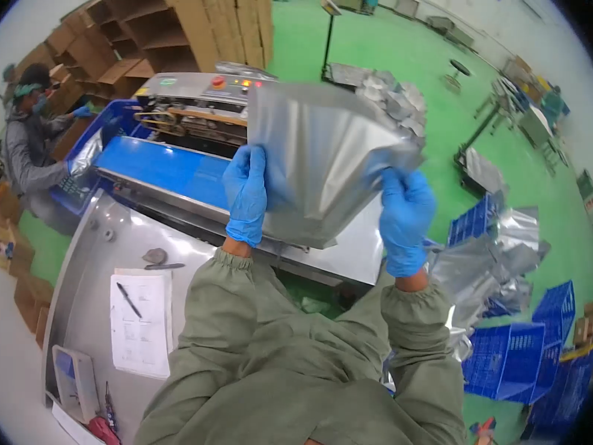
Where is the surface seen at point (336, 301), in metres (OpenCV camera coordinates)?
(0.192, 0.369, 1.011)

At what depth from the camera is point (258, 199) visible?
0.974ft

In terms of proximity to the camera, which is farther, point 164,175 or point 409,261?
point 164,175

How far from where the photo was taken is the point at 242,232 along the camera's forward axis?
0.305 meters

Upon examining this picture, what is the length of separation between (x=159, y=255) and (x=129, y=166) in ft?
0.983

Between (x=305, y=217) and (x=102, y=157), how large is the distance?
0.773 m

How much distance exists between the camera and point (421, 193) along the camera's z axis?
0.238 m

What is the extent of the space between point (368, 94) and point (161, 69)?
3.706ft

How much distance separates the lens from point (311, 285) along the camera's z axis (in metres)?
1.071

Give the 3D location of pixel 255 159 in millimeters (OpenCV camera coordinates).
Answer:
(-52, -82, 286)

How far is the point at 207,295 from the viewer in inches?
12.32

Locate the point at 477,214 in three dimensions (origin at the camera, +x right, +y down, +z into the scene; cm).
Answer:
(99.7, -4.6, 95.8)

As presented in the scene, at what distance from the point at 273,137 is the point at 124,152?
64.4cm

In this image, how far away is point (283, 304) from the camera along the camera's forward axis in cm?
63.5

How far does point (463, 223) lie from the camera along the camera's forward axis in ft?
3.515

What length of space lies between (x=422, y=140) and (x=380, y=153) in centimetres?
85.1

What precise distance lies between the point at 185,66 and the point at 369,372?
1.476 m

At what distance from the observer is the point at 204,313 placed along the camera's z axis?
0.308 metres

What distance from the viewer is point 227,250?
12.30 inches
